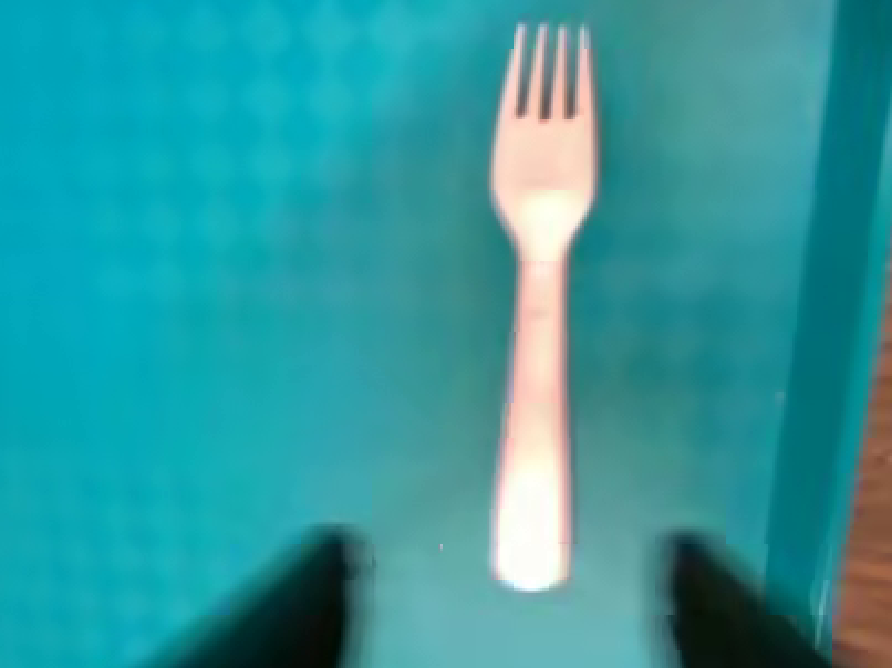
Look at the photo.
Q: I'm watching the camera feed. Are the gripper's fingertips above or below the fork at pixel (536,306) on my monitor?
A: below
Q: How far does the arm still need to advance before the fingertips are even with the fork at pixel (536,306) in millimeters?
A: 95 mm
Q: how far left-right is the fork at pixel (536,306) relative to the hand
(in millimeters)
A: right by 7 mm
